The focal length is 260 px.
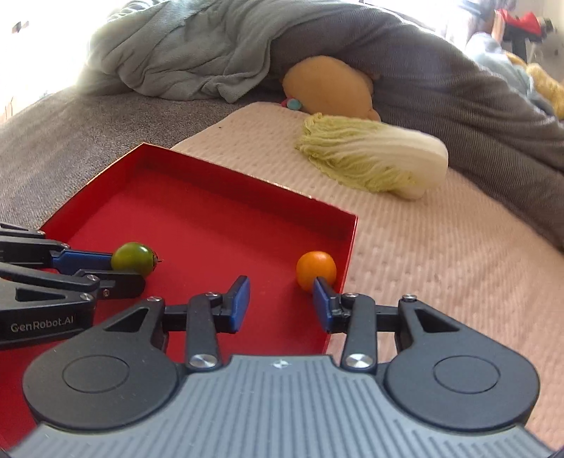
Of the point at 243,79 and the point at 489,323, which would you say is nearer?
the point at 489,323

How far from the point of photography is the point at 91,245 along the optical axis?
192mm

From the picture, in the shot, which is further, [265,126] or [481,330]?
[265,126]

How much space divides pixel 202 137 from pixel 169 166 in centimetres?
10.0

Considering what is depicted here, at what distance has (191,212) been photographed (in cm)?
23.8

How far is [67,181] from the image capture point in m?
0.25

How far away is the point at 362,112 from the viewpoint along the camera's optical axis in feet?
1.40

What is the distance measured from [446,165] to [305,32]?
1.128 feet

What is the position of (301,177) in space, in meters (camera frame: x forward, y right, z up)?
(0.303, 0.025, 0.051)

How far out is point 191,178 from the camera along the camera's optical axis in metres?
0.26

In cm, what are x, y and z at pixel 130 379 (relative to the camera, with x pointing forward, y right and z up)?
(4.4, -3.4, -3.6)

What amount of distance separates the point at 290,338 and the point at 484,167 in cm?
42.9

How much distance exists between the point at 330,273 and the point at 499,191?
395 mm

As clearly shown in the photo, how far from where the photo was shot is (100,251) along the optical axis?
192 mm

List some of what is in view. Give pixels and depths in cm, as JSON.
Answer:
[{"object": "orange tomato", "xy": [316, 269], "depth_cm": 18.5}, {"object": "red tray", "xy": [211, 211], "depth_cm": 24.4}]

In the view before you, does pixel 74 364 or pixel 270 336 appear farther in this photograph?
pixel 270 336

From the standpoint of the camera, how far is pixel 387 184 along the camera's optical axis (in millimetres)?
293

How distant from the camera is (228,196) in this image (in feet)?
0.84
